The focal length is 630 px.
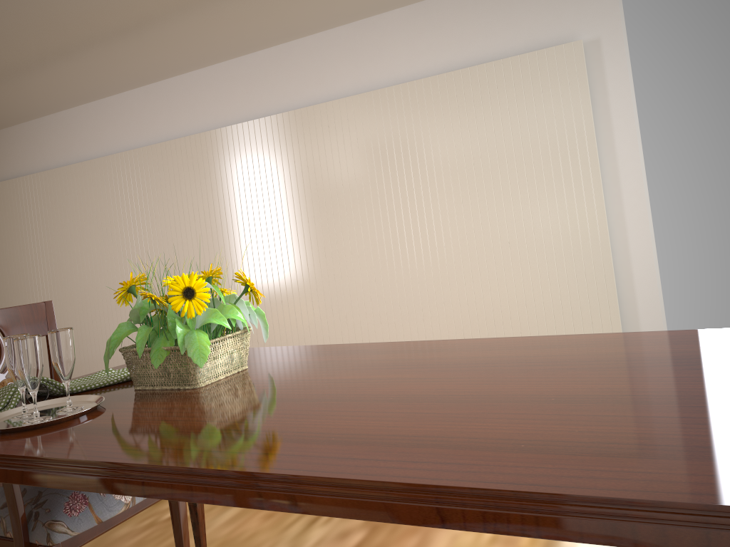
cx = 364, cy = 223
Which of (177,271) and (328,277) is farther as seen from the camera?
(177,271)

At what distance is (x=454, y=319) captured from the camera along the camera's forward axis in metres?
3.92

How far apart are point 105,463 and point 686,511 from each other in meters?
0.67

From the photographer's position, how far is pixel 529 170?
3681mm

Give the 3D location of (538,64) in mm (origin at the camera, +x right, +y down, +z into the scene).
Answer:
(1001, -916, 3634)

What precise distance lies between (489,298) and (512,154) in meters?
0.88

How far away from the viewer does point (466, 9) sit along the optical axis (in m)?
3.88

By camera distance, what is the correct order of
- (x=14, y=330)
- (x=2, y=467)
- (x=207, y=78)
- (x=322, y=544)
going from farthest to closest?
(x=207, y=78), (x=322, y=544), (x=14, y=330), (x=2, y=467)

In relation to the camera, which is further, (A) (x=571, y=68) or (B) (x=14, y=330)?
(A) (x=571, y=68)

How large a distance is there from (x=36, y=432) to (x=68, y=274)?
4963mm

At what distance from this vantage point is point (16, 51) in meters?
3.99

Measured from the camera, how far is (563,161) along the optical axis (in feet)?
11.8

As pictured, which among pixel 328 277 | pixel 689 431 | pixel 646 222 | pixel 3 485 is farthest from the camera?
pixel 328 277

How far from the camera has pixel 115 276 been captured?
5.25m

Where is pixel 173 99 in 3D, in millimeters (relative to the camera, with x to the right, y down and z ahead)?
(-1514, -980, 4985)

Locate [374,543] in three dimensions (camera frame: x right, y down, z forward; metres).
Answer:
(0.03, 1.06, 2.08)

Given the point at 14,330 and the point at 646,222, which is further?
the point at 646,222

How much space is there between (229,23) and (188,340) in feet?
10.6

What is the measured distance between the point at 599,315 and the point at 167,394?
291 centimetres

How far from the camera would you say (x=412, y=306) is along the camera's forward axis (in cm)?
405

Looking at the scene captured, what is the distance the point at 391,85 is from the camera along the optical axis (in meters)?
4.13

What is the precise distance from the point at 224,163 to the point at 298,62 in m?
0.93

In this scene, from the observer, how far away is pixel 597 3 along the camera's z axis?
11.6ft
